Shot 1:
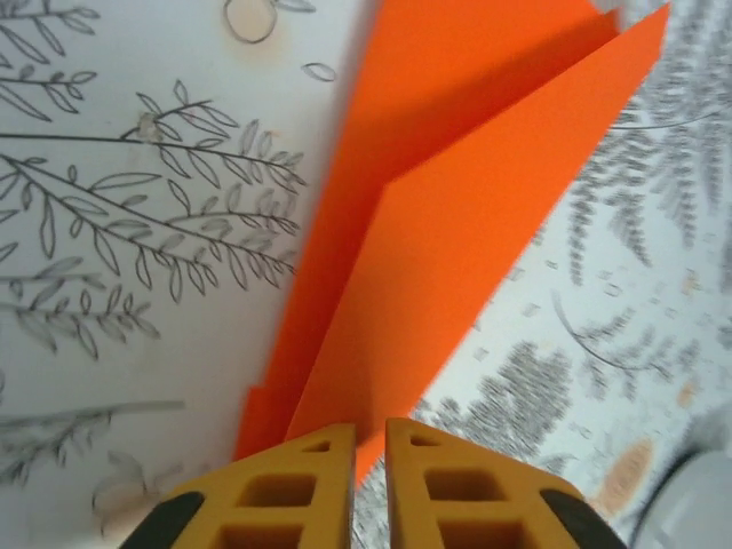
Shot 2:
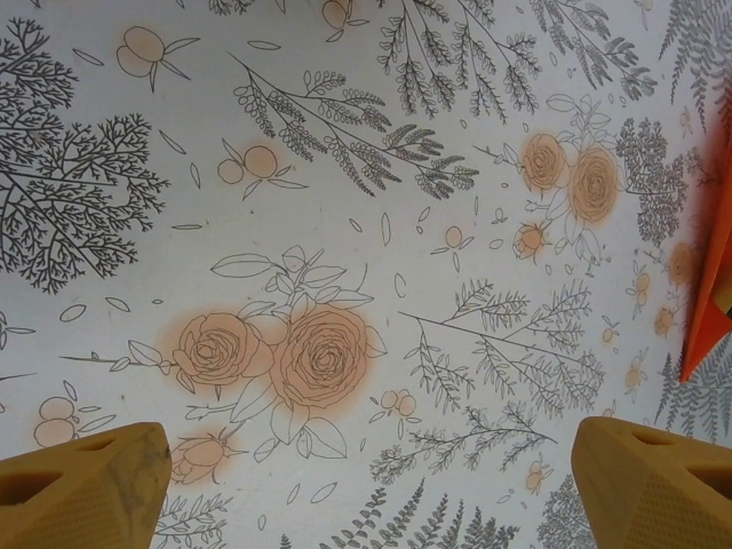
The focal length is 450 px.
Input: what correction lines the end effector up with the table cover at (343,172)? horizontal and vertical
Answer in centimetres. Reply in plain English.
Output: To aim the arm at the table cover at (343,172), jog it 1.0 cm to the left and 3.3 cm up.
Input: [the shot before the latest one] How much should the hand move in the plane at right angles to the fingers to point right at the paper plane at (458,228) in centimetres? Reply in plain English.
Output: The sideways and vertical offset from the gripper's axis to the paper plane at (458,228) is 1.8 cm to the right and 4.1 cm up.
